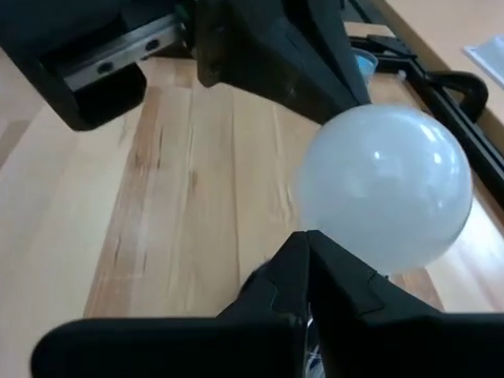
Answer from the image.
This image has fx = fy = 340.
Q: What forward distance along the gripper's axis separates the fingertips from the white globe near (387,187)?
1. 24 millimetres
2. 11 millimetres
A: 2
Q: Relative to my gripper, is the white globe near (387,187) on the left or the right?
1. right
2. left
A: 1
